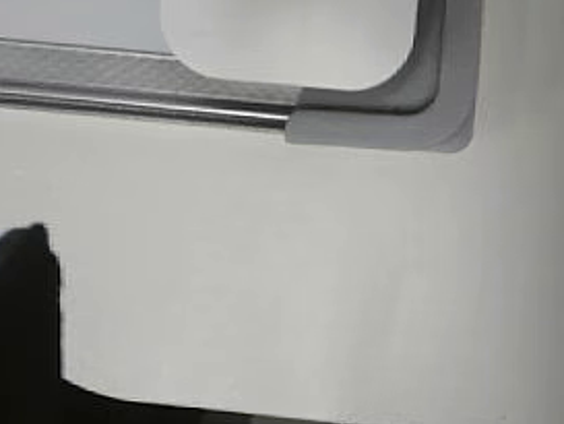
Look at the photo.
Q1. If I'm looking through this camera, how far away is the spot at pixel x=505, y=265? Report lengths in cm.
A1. 28.6 cm

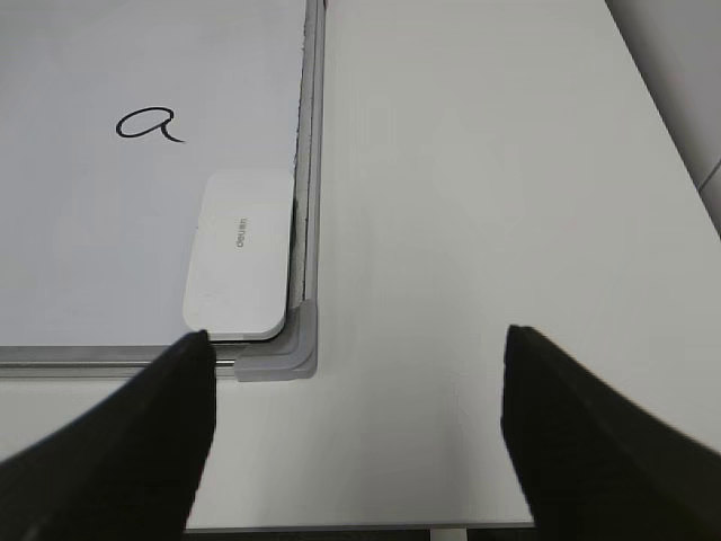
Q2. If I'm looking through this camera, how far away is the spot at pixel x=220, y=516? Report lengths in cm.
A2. 30.9 cm

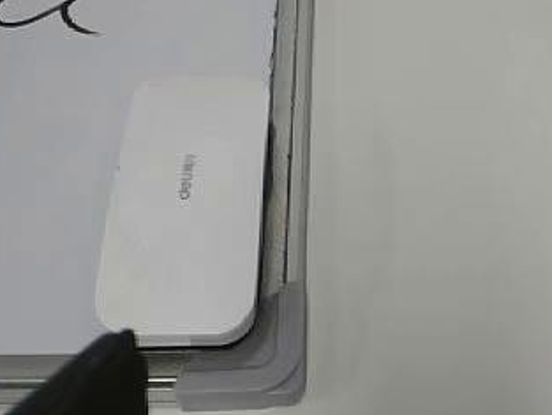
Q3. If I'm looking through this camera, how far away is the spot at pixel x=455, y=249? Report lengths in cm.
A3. 38.9 cm

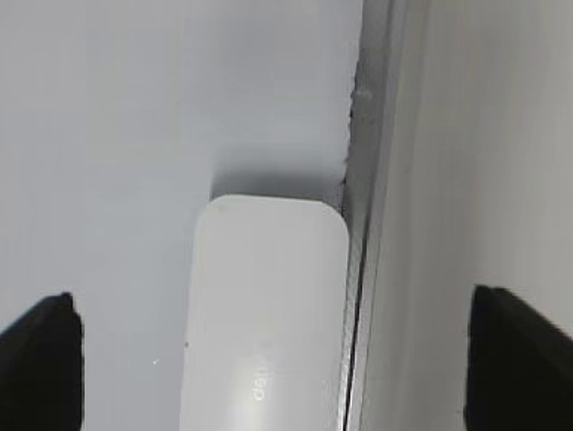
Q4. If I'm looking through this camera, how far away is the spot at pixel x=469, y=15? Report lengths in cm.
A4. 30.8 cm

